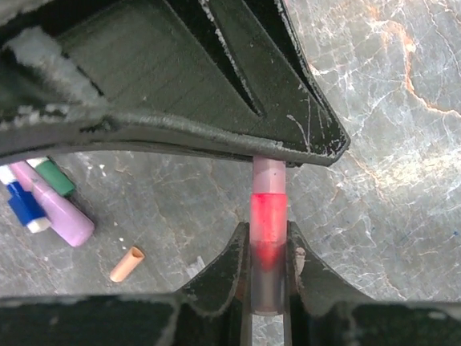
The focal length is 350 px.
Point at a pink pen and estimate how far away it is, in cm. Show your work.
Pixel: (71, 223)
Opposite edges: (13, 172), (87, 238)
Apparent size = √((87 − 13)² + (238 − 172)²) = 99 px
Physical size ≈ 7.4 cm
Distance from the camera = focal length × physical size / apparent size = 350 × 7.4 / 99 = 26.2 cm
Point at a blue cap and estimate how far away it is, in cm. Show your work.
Pixel: (24, 205)
Opposite edges: (10, 183), (33, 219)
Apparent size = √((33 − 10)² + (219 − 183)²) = 43 px
Physical size ≈ 3.2 cm
Distance from the camera = focal length × physical size / apparent size = 350 × 3.2 / 43 = 26.0 cm
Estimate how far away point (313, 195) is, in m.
0.260
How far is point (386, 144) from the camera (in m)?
0.248
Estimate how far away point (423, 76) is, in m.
0.237
